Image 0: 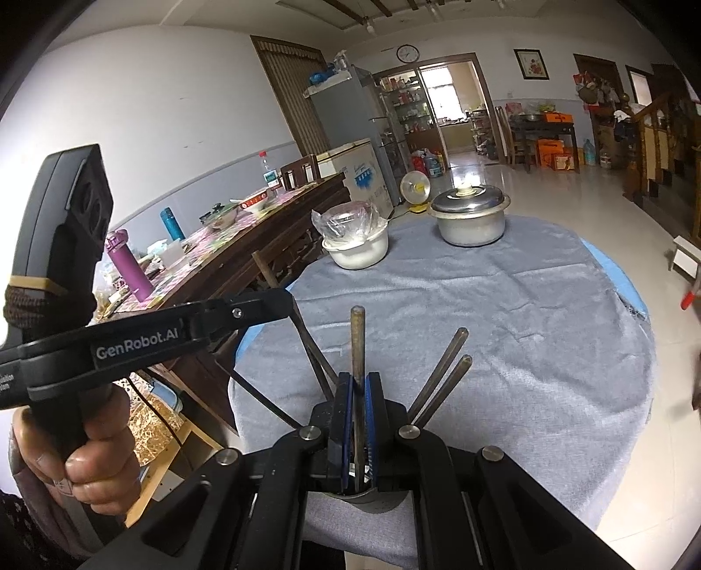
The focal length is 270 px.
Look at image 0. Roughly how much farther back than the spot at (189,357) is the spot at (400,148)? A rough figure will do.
roughly 9 feet

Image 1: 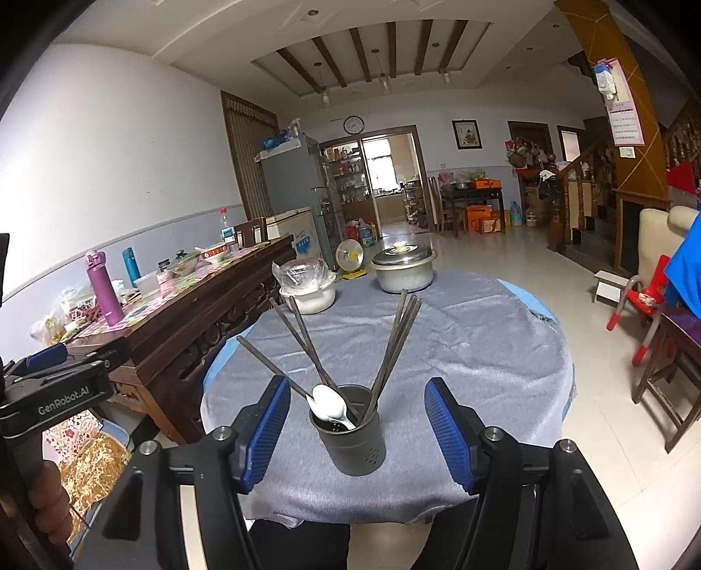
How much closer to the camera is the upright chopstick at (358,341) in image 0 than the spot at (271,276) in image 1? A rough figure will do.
3 feet

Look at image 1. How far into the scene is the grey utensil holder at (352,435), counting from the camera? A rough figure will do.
roughly 1 foot

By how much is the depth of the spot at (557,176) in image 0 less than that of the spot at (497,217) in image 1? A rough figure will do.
4 feet

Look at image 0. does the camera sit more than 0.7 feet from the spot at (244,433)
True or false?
true

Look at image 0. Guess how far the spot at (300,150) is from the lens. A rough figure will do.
roughly 8 feet

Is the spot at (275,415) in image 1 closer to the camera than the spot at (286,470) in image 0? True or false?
false

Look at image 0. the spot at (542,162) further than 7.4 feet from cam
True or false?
true

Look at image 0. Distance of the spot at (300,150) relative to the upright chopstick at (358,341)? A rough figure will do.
roughly 9 feet

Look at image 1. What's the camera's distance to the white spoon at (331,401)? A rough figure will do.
roughly 1 foot

